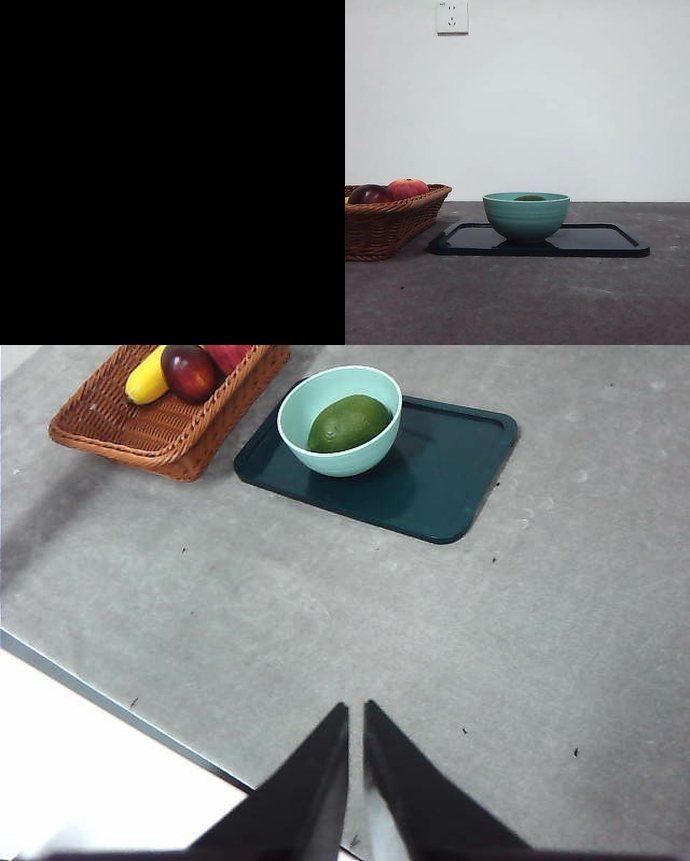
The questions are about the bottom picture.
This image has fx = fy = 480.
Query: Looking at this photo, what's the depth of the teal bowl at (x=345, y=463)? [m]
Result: approximately 0.443 m
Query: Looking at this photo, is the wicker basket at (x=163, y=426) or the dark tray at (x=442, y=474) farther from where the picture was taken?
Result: the wicker basket
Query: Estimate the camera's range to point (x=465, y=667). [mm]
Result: approximately 377 mm
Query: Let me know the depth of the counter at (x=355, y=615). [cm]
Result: approximately 41.6 cm
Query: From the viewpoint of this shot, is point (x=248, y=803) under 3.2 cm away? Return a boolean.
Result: false
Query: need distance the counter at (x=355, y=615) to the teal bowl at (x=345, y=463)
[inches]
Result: approximately 5.6 in
